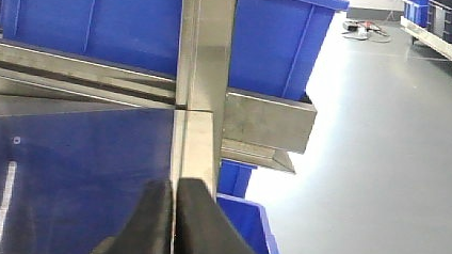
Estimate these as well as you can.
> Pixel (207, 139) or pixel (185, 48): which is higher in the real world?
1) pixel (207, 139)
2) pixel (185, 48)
2
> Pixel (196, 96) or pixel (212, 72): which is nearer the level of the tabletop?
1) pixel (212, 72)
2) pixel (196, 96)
2
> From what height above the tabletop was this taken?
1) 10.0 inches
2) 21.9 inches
1
